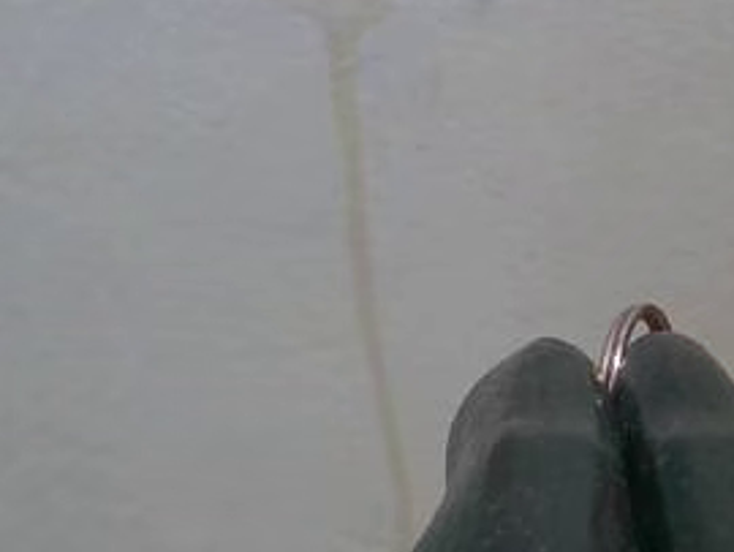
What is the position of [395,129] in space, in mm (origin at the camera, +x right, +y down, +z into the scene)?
(13, -65, 502)

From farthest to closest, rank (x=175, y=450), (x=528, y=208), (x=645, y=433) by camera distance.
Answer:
(x=175, y=450)
(x=528, y=208)
(x=645, y=433)

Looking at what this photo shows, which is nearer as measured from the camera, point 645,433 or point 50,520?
point 645,433

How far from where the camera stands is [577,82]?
0.47 meters

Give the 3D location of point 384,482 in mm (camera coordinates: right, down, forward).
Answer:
(9, 110, 592)

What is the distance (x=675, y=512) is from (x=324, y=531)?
1.847ft

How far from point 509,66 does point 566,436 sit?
0.42 meters

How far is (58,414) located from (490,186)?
271mm

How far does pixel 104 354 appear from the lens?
0.59m

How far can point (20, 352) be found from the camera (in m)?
0.60

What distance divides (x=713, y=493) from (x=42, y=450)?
0.60 meters

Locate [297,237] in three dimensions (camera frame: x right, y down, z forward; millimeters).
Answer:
(-32, -18, 536)

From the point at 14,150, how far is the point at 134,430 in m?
0.16

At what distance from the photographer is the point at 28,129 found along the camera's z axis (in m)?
0.54

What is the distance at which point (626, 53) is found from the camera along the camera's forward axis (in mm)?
465

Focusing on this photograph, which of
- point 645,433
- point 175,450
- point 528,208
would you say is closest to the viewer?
point 645,433

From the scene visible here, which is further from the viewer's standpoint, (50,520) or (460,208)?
(50,520)

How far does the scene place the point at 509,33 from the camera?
0.47 m

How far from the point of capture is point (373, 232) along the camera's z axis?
52.7cm

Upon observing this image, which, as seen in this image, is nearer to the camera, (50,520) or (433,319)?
(433,319)

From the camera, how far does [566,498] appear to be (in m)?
0.07

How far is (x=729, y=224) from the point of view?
489 millimetres
